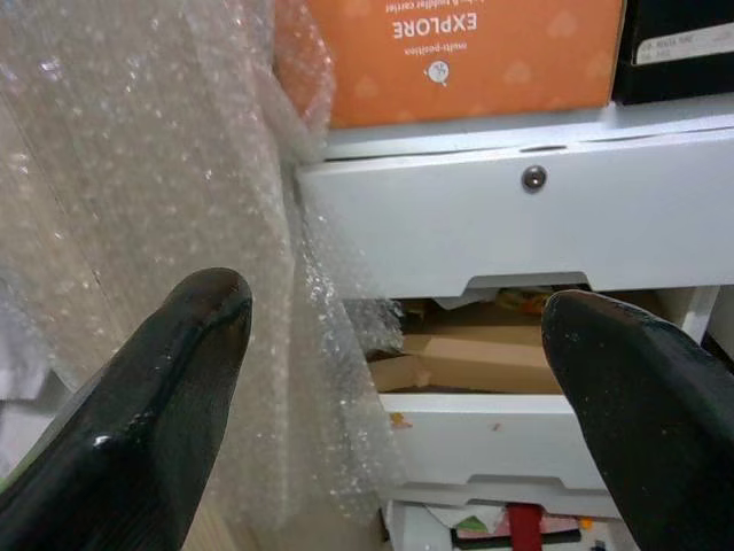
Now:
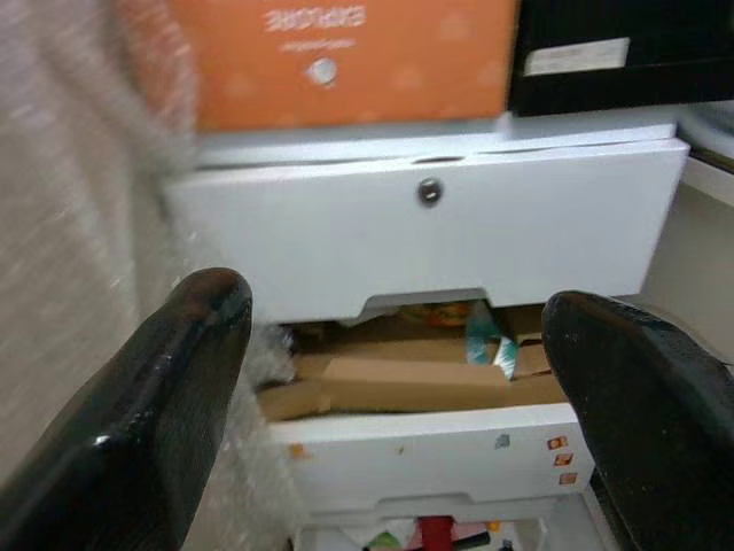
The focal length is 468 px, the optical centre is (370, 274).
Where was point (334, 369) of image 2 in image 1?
[434, 346]
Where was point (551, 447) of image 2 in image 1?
hidden
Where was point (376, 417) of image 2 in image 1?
[477, 395]
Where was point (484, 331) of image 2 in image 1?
hidden
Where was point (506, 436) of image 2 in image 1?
hidden
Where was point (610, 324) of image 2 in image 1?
on the gripper
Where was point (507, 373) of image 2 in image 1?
hidden
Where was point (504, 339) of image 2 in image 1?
hidden
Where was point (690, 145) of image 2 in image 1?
out of view
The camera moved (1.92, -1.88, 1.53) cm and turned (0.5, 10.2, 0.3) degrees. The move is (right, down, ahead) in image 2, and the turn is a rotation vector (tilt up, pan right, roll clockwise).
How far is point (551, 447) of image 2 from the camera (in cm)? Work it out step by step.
Match in image 1: hidden, so can't triangulate
Depth by eye ≈ 51.9 cm
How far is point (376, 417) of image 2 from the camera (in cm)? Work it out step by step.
Match in image 1: (477, 395)
Lens distortion: small
With the camera's turn undone = (477, 395) rotated by (-0.5, -10.2, -0.3) degrees = (393, 396)
Disparity in y = 396 - 417 = -21 px
Pixels from centre = 396 - 274 = 122 px
Depth = (focal length · move down - pixels from centre · move ahead) / disparity = (468 · (-1.88) - 122 · 1.53) / (-21) = (-879.84 - 186.66) / (-21) = -1066.5 / (-21) = 50.8 cm
